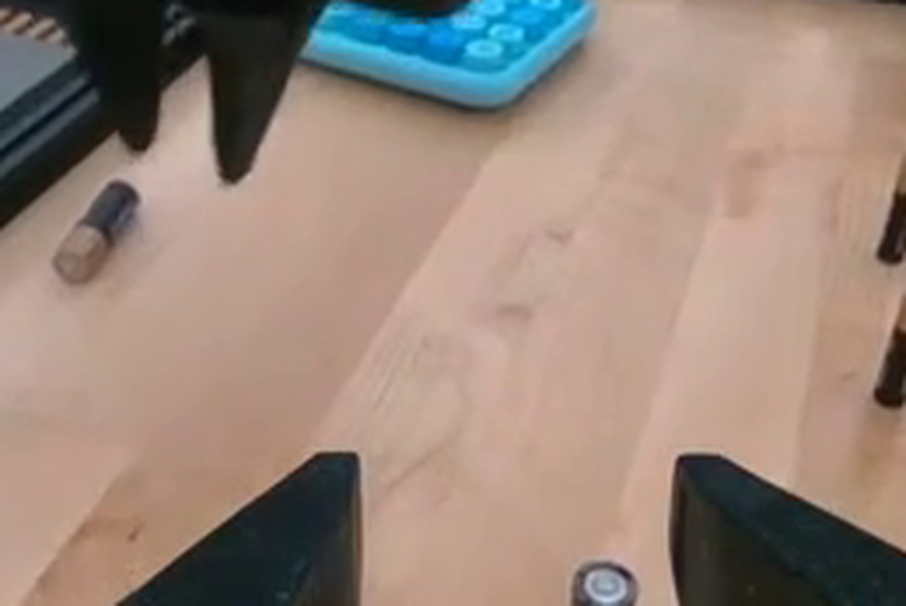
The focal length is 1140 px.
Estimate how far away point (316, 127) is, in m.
0.495
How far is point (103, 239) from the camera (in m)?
0.421
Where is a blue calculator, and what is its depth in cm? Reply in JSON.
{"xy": [470, 57], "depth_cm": 49.3}
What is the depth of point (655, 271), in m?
0.416
